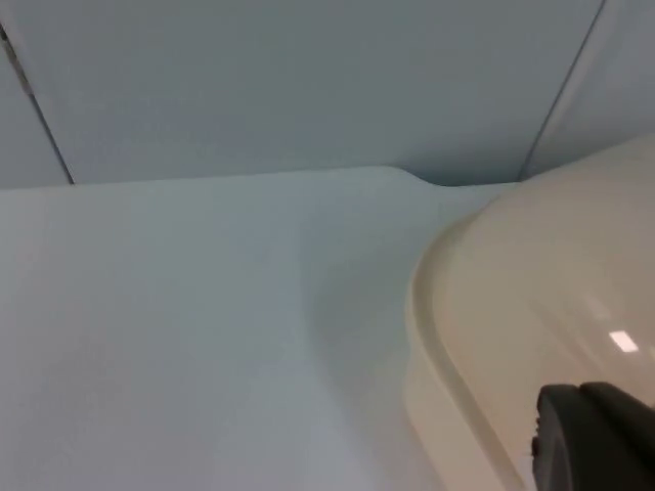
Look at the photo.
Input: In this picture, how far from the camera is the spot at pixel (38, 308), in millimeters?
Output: 459 mm
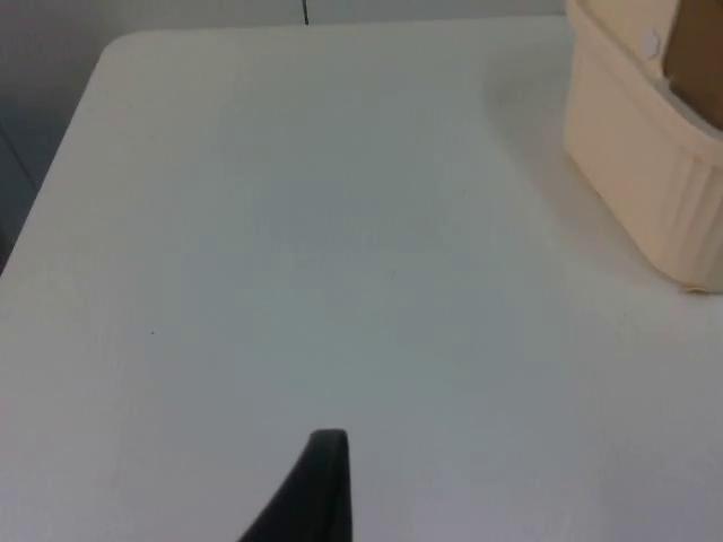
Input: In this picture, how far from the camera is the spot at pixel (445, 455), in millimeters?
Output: 408 mm
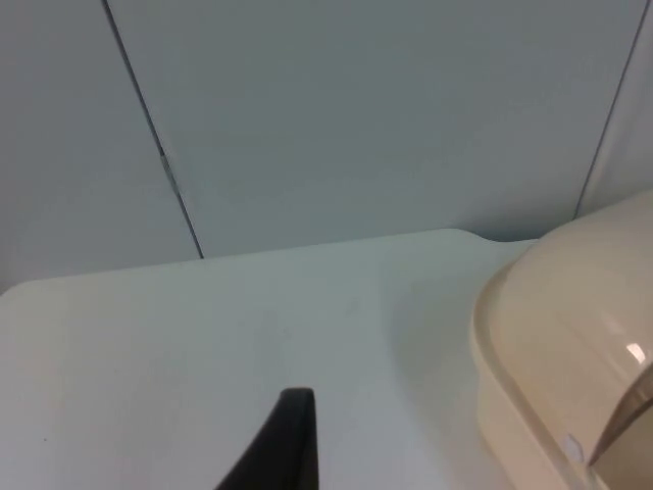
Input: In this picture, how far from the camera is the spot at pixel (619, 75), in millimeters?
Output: 531 mm
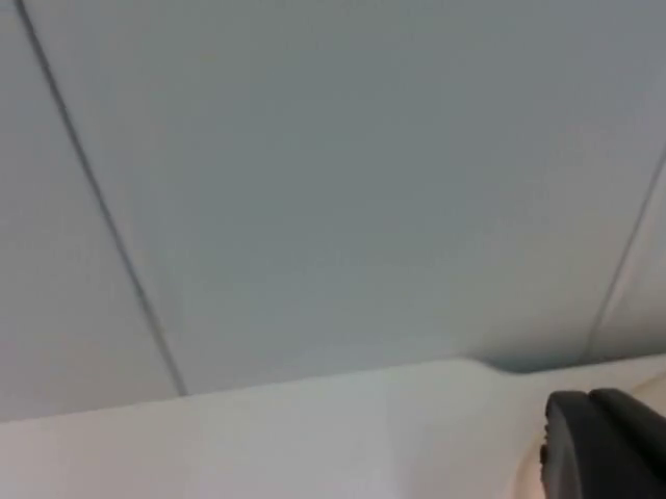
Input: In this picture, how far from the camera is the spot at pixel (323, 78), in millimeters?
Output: 374 mm
